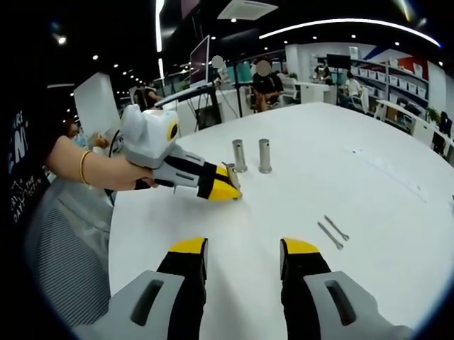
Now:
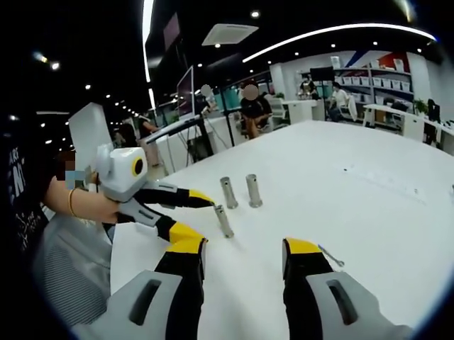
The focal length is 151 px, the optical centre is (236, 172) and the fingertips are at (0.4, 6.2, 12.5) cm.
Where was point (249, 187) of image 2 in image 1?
[260, 152]
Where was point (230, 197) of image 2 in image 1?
[240, 160]
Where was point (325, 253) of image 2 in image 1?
[331, 226]
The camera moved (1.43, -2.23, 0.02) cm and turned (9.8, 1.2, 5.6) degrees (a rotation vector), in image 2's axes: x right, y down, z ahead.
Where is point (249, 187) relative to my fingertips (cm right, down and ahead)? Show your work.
Match in image 1: (260, 152)
Lens distortion: too large to triangulate
Estimated depth ≈ 27.5 cm
Right of the camera = (x − centre x) × depth / focal length = (249 − 236) × 27.5 / 151 = 2.4 cm
Down from the camera = (y − centre y) × depth / focal length = (187 − 172) × 27.5 / 151 = 2.7 cm
Offset = (right, down, depth) − fingertips = (2.4, 2.7, 27.5) − (0.4, 6.2, 12.5) = (2.0, -3.5, 15.0) cm
If I closed now, would that point be between the fingertips? no
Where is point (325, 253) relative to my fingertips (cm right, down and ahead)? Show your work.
Match in image 1: (331, 226)
Lens distortion: too large to triangulate
Estimated depth ≈ 15.8 cm
Right of the camera ≈ 12.4 cm
Down from the camera ≈ 11.2 cm
Offset = (right, down, depth) − fingertips = (12.4, 11.2, 15.8) − (0.4, 6.2, 12.5) = (12.0, 5.0, 3.3) cm
If I closed now, would that point be between the fingertips? no
